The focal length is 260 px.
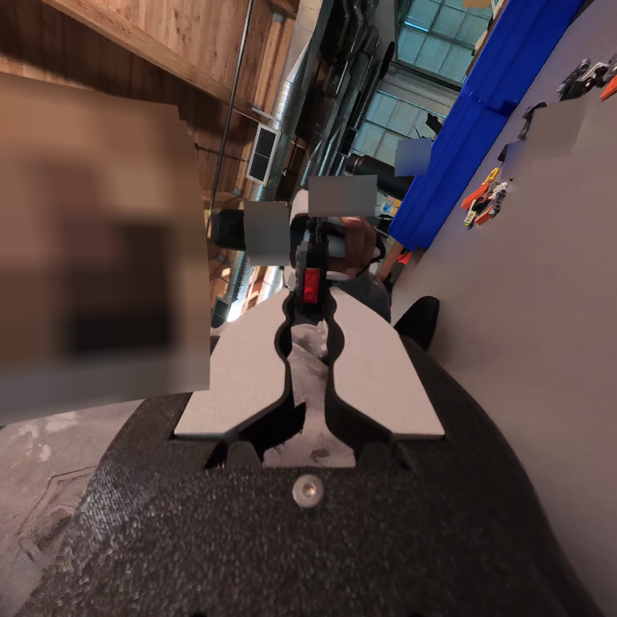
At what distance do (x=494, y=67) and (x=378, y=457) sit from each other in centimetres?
68.0

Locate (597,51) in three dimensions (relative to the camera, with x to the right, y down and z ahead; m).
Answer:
(0.303, -0.269, 0.271)

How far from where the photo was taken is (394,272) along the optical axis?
0.95 metres

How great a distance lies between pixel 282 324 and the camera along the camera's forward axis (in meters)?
0.10

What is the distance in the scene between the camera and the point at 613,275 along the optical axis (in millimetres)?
128

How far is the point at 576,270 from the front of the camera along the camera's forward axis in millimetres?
152

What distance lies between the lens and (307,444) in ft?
0.77

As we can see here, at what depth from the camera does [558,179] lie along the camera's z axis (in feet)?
0.71

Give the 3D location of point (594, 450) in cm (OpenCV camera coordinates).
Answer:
(11.0, 5.4, 9.9)

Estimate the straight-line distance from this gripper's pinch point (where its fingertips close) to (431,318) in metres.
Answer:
0.23

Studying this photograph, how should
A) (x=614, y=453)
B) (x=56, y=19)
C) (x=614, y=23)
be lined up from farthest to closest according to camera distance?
(x=56, y=19), (x=614, y=23), (x=614, y=453)

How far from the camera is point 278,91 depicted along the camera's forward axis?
10.827 ft

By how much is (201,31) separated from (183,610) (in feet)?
13.36

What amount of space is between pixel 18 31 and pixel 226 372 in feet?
9.84

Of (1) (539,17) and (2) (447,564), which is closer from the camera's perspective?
(2) (447,564)

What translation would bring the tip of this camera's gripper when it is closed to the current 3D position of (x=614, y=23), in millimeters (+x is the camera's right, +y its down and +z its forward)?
(315, -285, 122)

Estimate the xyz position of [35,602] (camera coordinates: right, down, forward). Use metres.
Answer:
(-0.042, 0.046, 0.040)

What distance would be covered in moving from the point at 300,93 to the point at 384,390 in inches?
170.68

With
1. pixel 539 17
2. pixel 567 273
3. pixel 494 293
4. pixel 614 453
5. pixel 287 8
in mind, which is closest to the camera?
pixel 614 453

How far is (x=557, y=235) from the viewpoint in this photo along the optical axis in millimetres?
185

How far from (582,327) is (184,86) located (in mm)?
3888

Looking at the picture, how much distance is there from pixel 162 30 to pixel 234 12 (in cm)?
110.9

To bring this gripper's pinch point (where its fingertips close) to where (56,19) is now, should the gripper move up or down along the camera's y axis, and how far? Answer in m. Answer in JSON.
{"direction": "up", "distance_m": 1.958}

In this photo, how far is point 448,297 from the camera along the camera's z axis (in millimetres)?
325

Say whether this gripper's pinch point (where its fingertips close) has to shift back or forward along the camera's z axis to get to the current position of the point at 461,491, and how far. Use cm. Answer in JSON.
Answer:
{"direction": "back", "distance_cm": 9.1}

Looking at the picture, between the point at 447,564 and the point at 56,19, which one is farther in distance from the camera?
the point at 56,19

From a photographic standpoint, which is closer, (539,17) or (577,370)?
(577,370)
